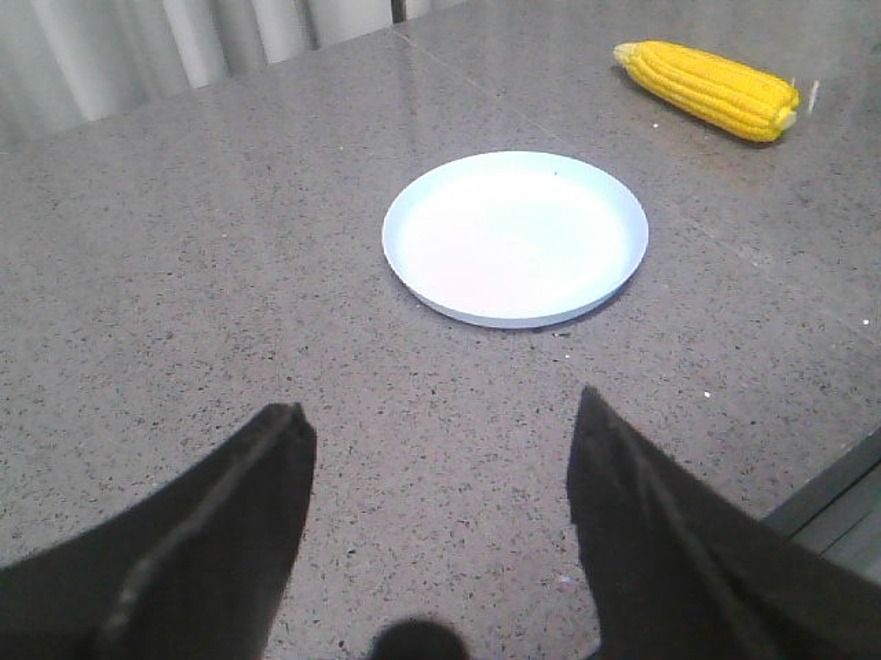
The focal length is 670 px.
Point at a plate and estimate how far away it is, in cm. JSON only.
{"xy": [505, 239], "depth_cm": 48.3}
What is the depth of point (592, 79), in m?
0.651
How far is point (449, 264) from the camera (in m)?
0.468
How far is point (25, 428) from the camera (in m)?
0.400
